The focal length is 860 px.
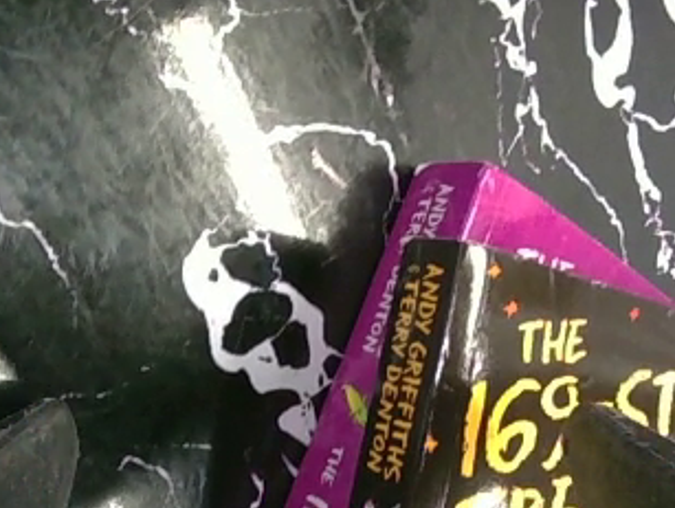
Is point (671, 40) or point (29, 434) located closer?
point (29, 434)

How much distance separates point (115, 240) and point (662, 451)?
0.098m

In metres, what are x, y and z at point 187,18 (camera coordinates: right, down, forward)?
(-0.028, -0.043, 0.163)

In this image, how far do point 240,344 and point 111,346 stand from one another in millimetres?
27

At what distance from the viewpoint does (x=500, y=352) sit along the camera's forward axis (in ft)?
0.514

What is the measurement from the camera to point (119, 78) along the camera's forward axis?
0.155 m

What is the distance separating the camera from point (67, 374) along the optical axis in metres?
0.151

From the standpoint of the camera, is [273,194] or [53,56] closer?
[53,56]

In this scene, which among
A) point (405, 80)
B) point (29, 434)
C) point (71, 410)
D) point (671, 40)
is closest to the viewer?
point (29, 434)

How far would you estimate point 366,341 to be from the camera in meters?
0.182

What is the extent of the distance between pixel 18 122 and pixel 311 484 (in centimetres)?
9.0

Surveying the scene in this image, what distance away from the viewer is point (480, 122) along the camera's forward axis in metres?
0.208

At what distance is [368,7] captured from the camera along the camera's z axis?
187mm

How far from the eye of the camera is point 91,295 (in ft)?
0.504

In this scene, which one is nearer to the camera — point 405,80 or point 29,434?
point 29,434

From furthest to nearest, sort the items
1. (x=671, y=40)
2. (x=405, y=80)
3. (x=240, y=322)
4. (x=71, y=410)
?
(x=671, y=40) → (x=405, y=80) → (x=240, y=322) → (x=71, y=410)

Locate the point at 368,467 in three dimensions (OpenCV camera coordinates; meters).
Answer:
(0.006, 0.040, 0.157)

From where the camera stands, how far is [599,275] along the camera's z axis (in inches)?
7.87

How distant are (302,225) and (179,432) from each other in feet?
0.161

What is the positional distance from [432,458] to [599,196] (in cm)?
11.5

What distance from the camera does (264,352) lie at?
17.6cm

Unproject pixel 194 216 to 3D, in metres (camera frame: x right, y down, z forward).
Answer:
(-0.027, -0.007, 0.165)

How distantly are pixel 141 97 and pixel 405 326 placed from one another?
0.209 ft
